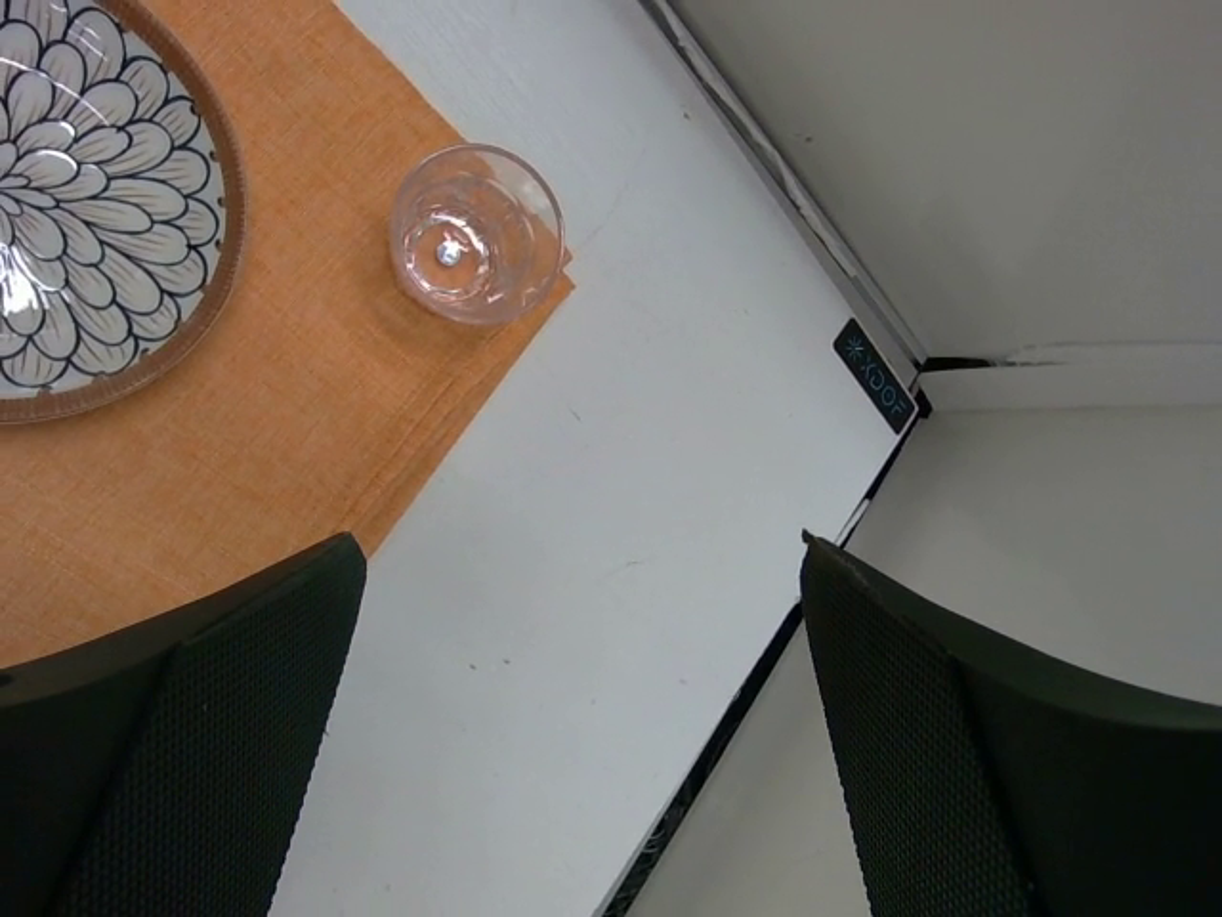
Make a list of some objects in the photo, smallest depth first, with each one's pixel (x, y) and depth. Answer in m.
- white patterned plate: [123, 191], 0.353 m
- orange placemat: [319, 402], 0.407 m
- clear glass cup: [476, 234], 0.436 m

